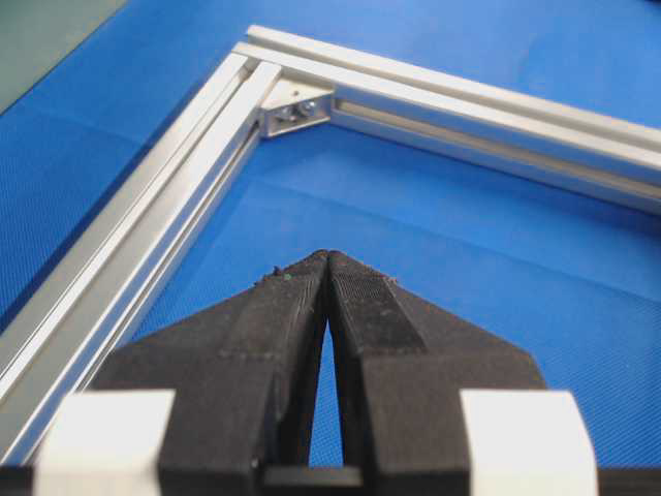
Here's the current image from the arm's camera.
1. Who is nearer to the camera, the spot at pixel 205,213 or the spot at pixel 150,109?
the spot at pixel 205,213
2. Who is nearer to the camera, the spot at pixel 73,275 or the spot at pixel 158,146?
the spot at pixel 73,275
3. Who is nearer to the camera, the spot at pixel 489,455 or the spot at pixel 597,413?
the spot at pixel 489,455
